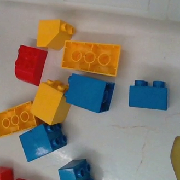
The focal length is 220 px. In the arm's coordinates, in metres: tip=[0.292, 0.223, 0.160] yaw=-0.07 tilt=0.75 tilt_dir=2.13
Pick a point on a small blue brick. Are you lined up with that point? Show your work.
Small blue brick: at (148, 94)
Where the gripper would land if lowered vertically: (132, 116)
Gap right in the image ≈ 0.020 m
Gap up in the image ≈ 0.022 m
Image right, in the arm's axes = (cos(yaw), sin(yaw)) = (cos(-0.07), sin(-0.07)) = (0.998, -0.070)
Image up, in the arm's axes = (-sin(yaw), cos(yaw)) = (0.070, 0.998)
Move = gap right × image right + gap up × image up = 0.020 × (0.998, -0.070) + 0.022 × (0.070, 0.998) = (0.022, 0.021) m
Goal = tip + move = (0.292, 0.223) + (0.022, 0.021) = (0.314, 0.244) m
Length of the move = √(0.022² + 0.021²) = 0.030 m
Lined up (within 0.02 m)? 0.030 ≥ 0.02, so no
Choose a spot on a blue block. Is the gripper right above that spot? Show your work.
Blue block: at (89, 92)
Where the gripper would land if lowered vertically: (132, 116)
Gap right in the image ≈ -0.035 m
Gap up in the image ≈ 0.024 m
Image right, in the arm's axes = (cos(yaw), sin(yaw)) = (cos(-0.07), sin(-0.07)) = (0.998, -0.070)
Image up, in the arm's axes = (-sin(yaw), cos(yaw)) = (0.070, 0.998)
Move = gap right × image right + gap up × image up = -0.035 × (0.998, -0.070) + 0.024 × (0.070, 0.998) = (-0.033, 0.026) m
Goal = tip + move = (0.292, 0.223) + (-0.033, 0.026) = (0.259, 0.249) m
Length of the move = √((-0.033)² + 0.026²) = 0.042 m
Lined up (within 0.02 m)? 0.042 ≥ 0.02, so no
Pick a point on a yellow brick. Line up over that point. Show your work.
Yellow brick: at (52, 33)
Where the gripper would land if lowered vertically: (132, 116)
Gap right in the image ≈ -0.078 m
Gap up in the image ≈ 0.090 m
Image right, in the arm's axes = (cos(yaw), sin(yaw)) = (cos(-0.07), sin(-0.07)) = (0.998, -0.070)
Image up, in the arm's axes = (-sin(yaw), cos(yaw)) = (0.070, 0.998)
Move = gap right × image right + gap up × image up = -0.078 × (0.998, -0.070) + 0.090 × (0.070, 0.998) = (-0.072, 0.095) m
Goal = tip + move = (0.292, 0.223) + (-0.072, 0.095) = (0.220, 0.318) m
Length of the move = √((-0.072)² + 0.095²) = 0.119 m
Lined up to begin with (within 0.02 m)? 0.119 ≥ 0.02, so no
